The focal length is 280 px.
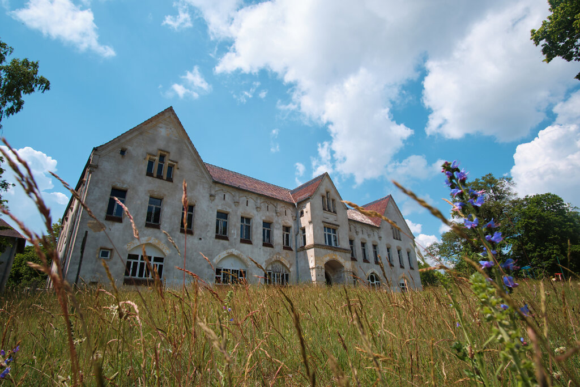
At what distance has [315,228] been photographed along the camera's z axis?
22.2 m

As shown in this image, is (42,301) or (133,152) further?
(133,152)

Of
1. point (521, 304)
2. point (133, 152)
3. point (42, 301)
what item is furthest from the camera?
point (133, 152)

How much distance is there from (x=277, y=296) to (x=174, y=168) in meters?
15.9

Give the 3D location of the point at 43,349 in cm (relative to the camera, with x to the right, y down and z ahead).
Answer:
(-258, 163, 293)

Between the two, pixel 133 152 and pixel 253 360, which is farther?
pixel 133 152

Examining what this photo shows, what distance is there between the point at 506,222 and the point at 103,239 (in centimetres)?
3846

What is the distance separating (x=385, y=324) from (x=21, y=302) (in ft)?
18.6

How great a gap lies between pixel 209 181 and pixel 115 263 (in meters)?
7.63

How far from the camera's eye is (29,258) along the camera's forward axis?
31172 millimetres

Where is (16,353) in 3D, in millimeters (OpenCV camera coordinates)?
(-2935, 1712, 3002)

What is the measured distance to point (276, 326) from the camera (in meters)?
3.43

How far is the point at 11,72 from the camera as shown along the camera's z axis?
45.9 feet

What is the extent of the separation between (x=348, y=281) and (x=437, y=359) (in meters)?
18.5

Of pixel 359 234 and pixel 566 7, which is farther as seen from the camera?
pixel 359 234

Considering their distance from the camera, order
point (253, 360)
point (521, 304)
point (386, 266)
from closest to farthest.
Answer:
point (253, 360), point (521, 304), point (386, 266)

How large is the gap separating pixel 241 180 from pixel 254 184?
1.41 metres

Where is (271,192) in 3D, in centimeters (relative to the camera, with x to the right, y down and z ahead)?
(-161, -5, 2383)

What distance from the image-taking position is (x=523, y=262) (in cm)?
3641

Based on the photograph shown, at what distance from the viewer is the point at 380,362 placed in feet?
8.14

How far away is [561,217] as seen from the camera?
29906 mm

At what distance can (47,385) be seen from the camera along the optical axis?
2.52 m

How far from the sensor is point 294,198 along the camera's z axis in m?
25.5
